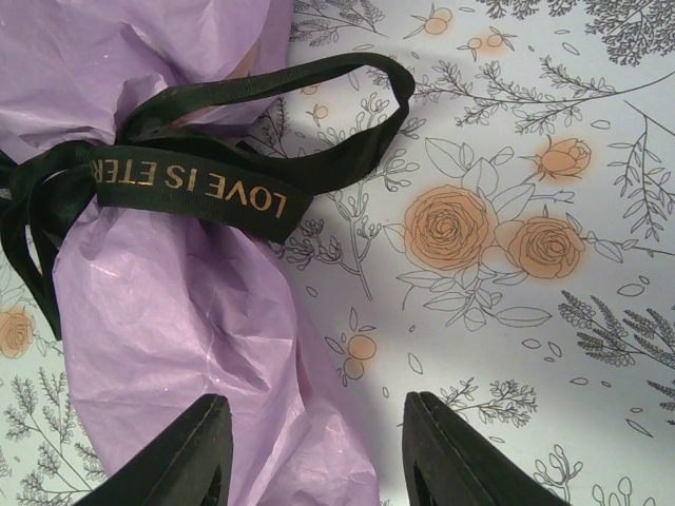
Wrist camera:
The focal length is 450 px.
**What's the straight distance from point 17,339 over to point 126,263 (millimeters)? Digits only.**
151

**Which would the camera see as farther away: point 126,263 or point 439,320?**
point 439,320

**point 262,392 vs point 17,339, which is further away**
point 17,339

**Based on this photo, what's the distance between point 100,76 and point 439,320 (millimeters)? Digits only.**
183

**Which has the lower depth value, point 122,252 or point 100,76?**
point 122,252

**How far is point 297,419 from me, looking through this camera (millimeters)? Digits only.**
145

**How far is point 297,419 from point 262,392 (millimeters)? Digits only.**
25

